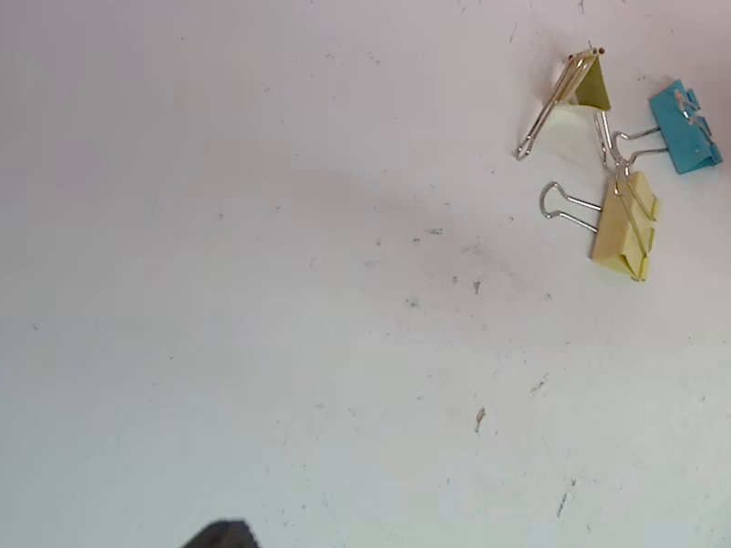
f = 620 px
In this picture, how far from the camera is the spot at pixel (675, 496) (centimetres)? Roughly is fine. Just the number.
30
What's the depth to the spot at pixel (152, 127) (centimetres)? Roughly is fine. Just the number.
34
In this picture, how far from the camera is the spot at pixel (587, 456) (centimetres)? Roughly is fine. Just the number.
31
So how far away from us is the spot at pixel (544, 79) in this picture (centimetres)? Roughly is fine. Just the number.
36
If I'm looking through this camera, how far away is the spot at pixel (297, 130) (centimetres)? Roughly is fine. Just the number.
34
